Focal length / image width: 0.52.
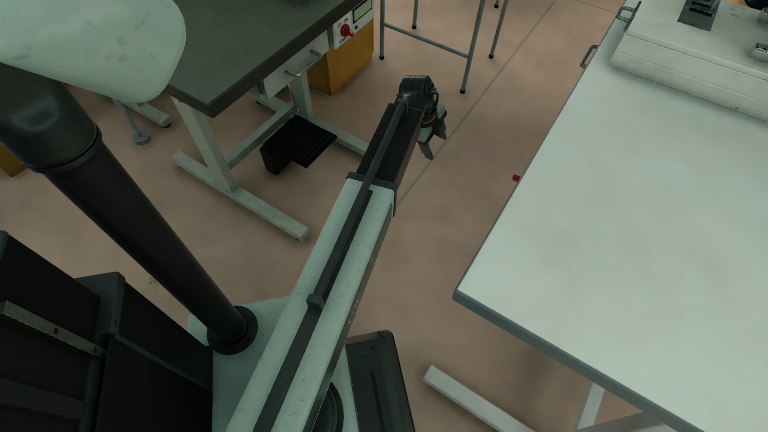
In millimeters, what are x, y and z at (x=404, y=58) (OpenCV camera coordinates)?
(110, -842, 2171)

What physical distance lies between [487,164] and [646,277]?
1191mm

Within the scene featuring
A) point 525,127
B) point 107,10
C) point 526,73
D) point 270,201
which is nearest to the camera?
point 107,10

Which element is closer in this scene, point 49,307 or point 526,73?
point 49,307

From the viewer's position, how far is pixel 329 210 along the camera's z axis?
162.3 cm

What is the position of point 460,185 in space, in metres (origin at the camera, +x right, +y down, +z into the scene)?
(0.321, -0.128, 1.705)

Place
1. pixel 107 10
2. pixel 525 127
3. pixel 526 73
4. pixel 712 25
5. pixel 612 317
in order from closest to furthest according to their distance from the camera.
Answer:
pixel 107 10
pixel 612 317
pixel 712 25
pixel 525 127
pixel 526 73

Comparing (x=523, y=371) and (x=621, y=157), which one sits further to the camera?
(x=523, y=371)

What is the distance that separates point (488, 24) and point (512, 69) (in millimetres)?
415

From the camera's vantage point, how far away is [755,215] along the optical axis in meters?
0.694

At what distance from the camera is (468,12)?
2427 mm

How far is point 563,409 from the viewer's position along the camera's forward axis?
4.060 feet

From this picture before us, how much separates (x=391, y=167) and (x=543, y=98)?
155.0 cm

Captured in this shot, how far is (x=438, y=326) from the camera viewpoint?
1372 millimetres

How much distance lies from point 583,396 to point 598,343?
0.732 m

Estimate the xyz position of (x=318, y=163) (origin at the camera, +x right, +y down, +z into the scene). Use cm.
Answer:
(-28.3, -22.7, 175.7)

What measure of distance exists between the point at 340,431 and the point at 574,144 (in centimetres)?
66.1

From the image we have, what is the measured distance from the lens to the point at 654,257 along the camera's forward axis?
645 millimetres

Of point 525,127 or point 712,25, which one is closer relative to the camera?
point 712,25

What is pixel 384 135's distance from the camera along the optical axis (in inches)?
30.14

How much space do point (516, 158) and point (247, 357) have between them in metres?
1.449

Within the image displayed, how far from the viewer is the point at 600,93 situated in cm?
86.1

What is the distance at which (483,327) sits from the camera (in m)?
1.373
